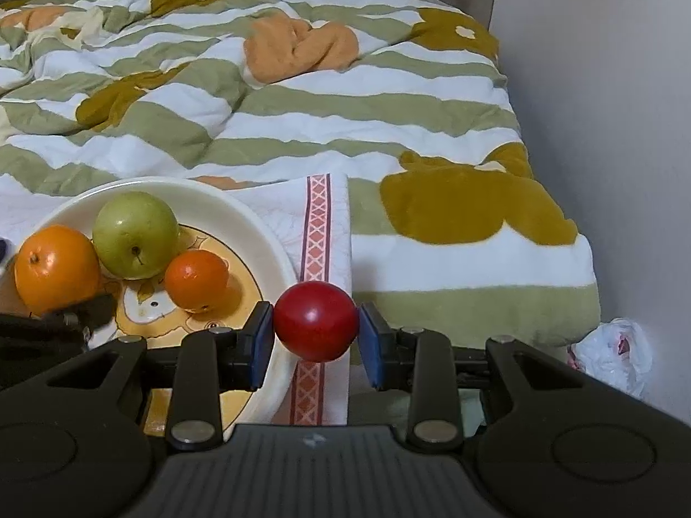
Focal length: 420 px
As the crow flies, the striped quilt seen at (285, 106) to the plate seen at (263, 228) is 47.3 cm.
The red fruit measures 2.9 cm across.
